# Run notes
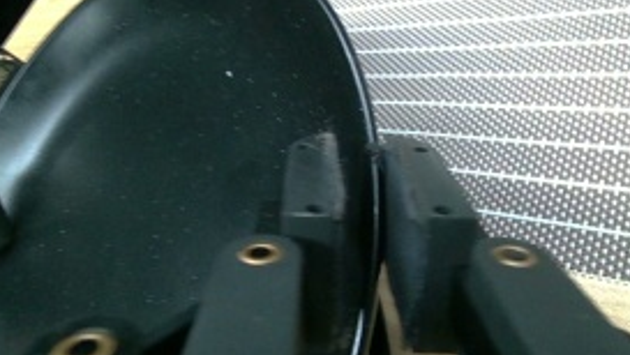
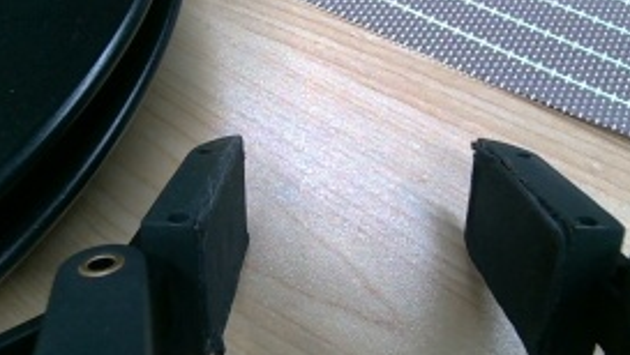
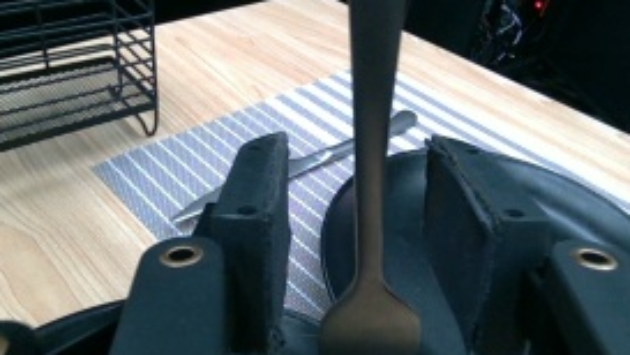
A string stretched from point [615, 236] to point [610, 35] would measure 154.9 centimetres.
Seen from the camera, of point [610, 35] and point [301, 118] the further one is point [610, 35].
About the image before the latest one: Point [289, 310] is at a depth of 10.2 centimetres.
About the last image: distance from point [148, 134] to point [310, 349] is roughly 22.0 centimetres
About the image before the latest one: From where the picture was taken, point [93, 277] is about 6.3 centimetres away.
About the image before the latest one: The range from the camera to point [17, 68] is 10.4 centimetres.
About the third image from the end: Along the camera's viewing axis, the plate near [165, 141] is 19.6 centimetres out.
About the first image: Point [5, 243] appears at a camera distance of 20.9 centimetres.
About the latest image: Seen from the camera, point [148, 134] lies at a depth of 36.5 centimetres.
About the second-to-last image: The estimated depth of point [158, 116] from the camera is 12.4 centimetres.
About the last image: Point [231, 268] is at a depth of 7.7 centimetres.
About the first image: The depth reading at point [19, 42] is 46.9 centimetres.
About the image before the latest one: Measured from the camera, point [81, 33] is 10.5 centimetres away.
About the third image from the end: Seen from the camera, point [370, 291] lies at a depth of 9.4 centimetres.
